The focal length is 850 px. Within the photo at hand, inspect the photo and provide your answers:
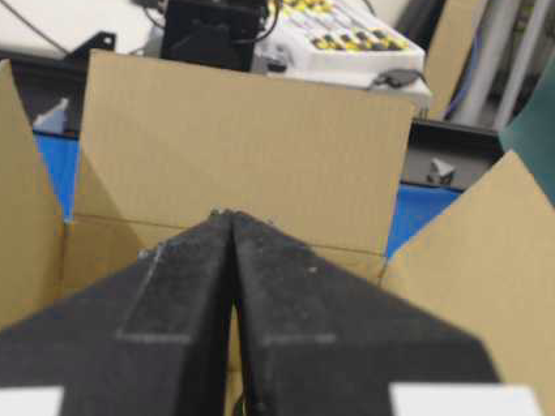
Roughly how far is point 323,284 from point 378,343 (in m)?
0.02

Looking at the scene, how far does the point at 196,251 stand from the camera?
0.13 meters

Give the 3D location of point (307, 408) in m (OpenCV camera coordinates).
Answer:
(0.003, 0.019, 0.082)

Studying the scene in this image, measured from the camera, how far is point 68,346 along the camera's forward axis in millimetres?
94

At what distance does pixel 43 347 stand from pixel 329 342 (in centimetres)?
3.2

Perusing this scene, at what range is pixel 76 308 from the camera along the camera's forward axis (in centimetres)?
10.6

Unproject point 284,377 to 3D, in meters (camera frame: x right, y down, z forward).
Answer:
(0.001, 0.017, 0.084)

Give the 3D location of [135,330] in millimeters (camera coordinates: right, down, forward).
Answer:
(-17, 14, 98)

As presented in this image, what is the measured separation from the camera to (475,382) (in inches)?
3.40

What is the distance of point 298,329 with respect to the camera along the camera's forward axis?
0.10 metres

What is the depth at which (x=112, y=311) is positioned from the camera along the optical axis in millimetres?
105

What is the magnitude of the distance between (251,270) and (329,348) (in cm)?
2.7

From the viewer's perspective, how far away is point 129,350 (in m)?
0.09

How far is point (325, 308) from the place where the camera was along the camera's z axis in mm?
106

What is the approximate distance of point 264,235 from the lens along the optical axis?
5.56 inches

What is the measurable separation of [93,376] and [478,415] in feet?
0.13

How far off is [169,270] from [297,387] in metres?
0.04
